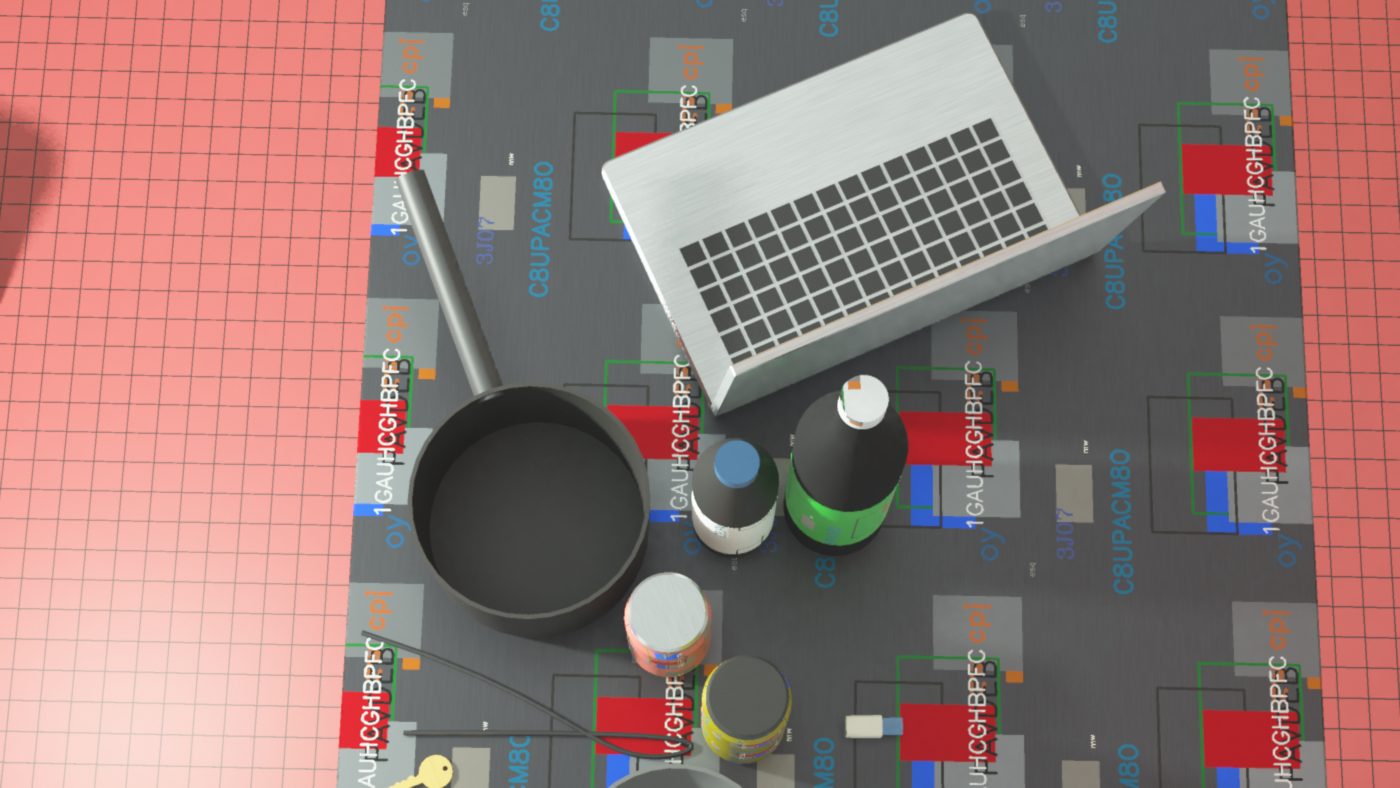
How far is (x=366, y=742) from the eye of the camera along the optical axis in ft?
5.460

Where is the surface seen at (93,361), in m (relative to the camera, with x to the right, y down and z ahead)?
(-0.697, -0.037, 2.651)

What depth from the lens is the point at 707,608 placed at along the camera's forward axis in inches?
62.44

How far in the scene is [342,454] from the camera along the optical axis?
2.623 metres

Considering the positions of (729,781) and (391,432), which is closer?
(729,781)

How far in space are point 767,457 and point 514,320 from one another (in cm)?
26.6

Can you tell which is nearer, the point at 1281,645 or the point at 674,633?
the point at 674,633

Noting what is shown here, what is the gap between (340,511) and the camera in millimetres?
2605

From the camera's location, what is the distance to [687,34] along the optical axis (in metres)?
1.813

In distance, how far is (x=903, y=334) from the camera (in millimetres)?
1731

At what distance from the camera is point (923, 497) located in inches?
67.49

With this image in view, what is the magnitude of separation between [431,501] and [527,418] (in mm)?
94

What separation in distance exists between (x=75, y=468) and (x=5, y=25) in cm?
55.9

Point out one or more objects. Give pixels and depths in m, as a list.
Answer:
- pot (520, 479): 1.712 m

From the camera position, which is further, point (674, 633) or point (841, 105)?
point (841, 105)

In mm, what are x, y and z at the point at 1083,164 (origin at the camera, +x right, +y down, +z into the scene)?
(297, -178, 1785)

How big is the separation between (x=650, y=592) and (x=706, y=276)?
279 millimetres

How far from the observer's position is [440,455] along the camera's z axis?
1672mm
